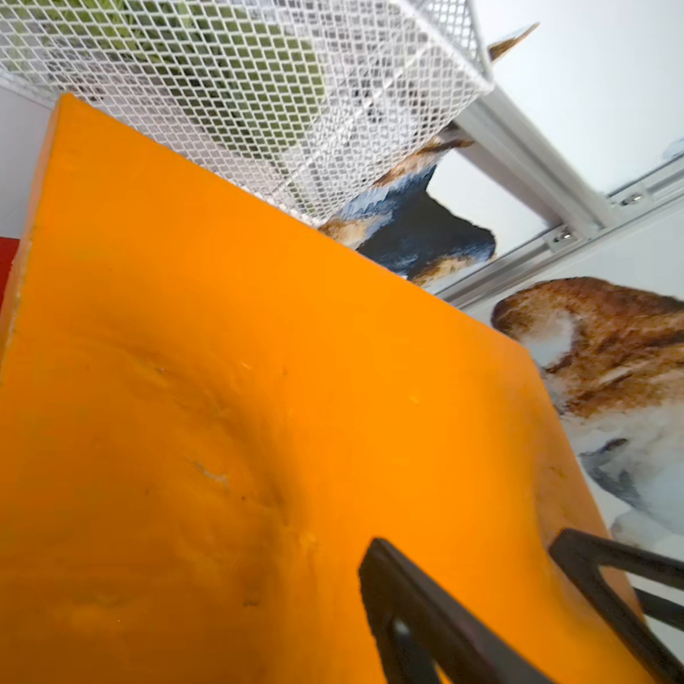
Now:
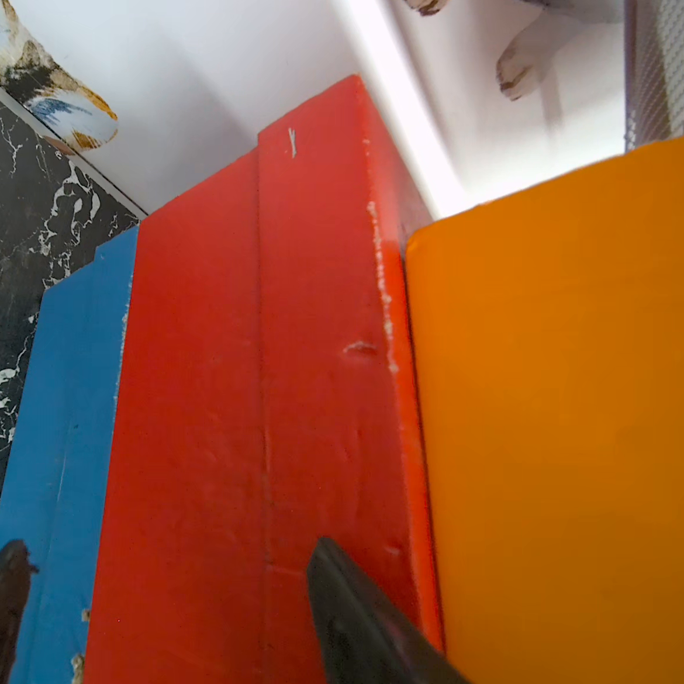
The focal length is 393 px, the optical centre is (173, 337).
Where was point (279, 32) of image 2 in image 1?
[9, 153]
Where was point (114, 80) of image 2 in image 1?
out of view
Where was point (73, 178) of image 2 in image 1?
out of view
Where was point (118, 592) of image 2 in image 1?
out of view
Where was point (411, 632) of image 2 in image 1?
on the gripper
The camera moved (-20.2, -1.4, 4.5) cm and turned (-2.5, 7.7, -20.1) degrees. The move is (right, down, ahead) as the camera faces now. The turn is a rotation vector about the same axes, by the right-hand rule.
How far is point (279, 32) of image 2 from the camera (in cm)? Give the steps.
Same point in image 1: (9, 153)
Lens distortion: small, but non-square pixels can throw off triangulation
Depth ~ 28.0 cm
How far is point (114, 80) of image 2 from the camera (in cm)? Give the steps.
Same point in image 1: out of view, so can't triangulate
Depth ~ 32.6 cm
